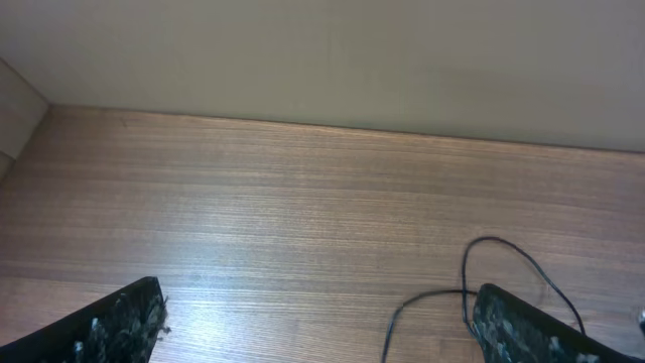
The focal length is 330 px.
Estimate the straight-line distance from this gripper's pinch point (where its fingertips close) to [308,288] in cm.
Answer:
32.1

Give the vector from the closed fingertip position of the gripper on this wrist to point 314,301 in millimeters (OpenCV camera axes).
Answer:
(-9, 111, 298)

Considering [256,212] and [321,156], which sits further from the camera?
[321,156]

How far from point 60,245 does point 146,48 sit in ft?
0.94

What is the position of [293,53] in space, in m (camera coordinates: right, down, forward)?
(-0.036, -0.157, 0.400)

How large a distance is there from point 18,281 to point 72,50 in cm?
30.9

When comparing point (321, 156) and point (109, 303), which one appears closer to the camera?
point (109, 303)

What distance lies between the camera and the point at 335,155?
19.17 inches

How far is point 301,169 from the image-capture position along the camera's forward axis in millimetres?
477

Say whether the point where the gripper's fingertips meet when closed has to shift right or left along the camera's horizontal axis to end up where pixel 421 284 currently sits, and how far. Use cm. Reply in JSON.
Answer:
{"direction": "right", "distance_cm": 12.2}

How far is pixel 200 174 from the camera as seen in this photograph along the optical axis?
0.48 metres

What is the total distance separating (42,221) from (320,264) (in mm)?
393

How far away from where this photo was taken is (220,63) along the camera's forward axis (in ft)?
1.40

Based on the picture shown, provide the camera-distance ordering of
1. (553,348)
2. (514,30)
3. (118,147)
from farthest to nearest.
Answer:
1. (118,147)
2. (514,30)
3. (553,348)

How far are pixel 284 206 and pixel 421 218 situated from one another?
18.7cm

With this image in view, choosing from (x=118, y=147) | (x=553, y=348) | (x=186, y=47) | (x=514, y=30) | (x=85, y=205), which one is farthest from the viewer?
(x=118, y=147)

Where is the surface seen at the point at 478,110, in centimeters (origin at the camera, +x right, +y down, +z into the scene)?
(21.5, -9.9, 45.0)

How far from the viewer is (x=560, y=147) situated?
484 millimetres

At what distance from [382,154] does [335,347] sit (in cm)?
26.7

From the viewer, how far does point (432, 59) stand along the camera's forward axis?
1.261 feet

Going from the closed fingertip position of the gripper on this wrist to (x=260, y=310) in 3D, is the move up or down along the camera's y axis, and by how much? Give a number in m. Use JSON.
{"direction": "down", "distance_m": 0.120}

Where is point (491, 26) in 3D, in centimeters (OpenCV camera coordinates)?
(17.6, -16.2, 33.8)

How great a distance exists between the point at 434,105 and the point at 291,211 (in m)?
0.24

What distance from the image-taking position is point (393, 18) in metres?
0.34

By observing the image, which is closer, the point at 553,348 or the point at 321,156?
the point at 553,348

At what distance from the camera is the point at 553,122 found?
0.45 metres

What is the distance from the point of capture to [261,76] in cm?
43.9
